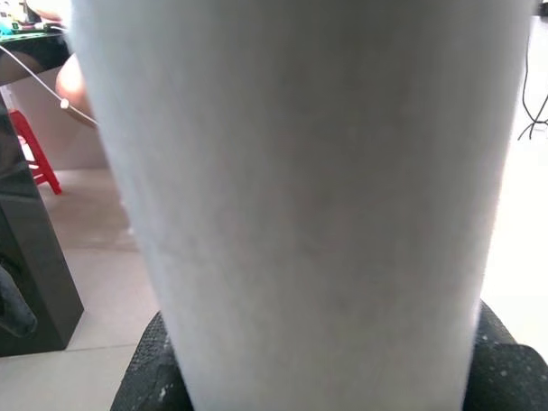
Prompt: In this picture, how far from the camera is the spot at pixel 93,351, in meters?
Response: 0.949 m, roughly.

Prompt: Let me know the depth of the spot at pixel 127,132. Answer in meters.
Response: About 0.051 m from the camera.

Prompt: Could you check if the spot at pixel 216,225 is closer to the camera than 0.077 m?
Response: Yes

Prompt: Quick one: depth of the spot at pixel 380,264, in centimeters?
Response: 4.8 cm from the camera.

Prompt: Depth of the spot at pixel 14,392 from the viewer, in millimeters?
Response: That's 860 mm.

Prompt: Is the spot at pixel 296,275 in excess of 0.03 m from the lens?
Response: Yes

